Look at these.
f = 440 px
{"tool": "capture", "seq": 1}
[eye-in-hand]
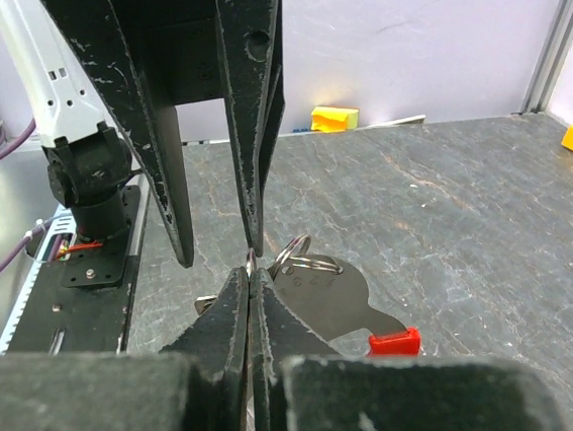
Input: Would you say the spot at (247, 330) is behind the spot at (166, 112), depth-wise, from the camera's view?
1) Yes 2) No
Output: 2)
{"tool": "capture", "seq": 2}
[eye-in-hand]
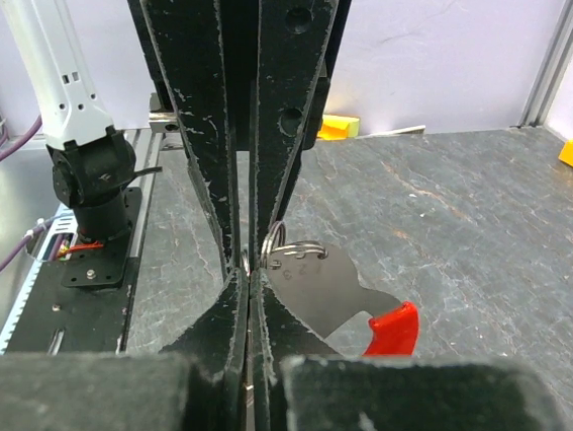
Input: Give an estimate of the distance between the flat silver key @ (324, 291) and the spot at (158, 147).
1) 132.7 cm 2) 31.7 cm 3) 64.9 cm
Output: 3)
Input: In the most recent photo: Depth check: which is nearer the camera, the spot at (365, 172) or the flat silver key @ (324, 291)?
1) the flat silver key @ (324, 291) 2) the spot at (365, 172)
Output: 1)
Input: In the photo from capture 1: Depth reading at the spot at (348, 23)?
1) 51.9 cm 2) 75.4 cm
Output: 2)
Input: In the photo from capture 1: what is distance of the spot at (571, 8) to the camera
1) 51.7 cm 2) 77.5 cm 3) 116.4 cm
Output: 2)
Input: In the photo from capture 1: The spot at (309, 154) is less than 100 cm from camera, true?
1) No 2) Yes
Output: 2)
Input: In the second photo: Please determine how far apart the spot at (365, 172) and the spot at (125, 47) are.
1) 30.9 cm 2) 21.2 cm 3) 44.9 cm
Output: 3)
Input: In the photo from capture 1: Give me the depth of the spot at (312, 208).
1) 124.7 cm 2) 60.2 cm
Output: 2)
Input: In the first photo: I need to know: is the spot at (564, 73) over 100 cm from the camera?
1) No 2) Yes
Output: 1)
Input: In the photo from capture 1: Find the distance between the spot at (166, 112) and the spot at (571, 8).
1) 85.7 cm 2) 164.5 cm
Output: 1)
